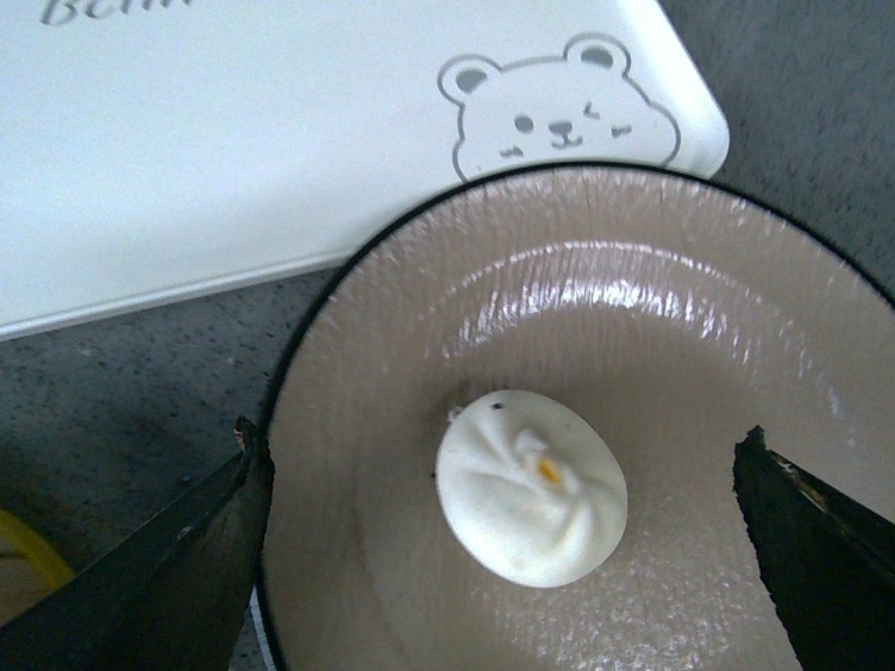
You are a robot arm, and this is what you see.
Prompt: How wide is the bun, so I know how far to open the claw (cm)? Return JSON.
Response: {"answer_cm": 5.3}

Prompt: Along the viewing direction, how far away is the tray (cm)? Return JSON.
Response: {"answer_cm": 25.2}

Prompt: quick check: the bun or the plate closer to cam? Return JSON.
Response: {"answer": "bun"}

